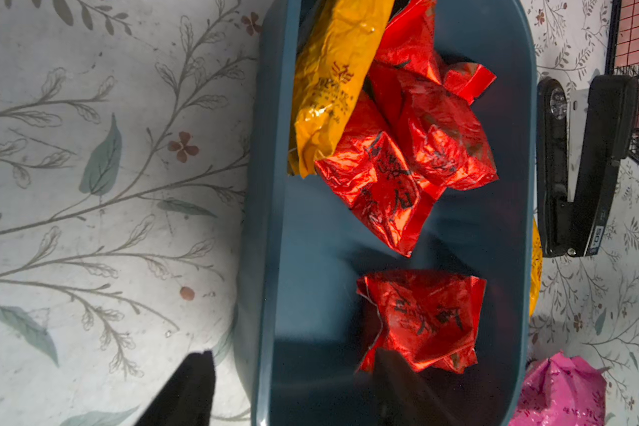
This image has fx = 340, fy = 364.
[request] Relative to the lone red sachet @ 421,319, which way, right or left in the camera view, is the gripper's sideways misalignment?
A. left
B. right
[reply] A
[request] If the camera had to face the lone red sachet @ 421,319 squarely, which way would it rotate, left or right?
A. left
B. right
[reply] B
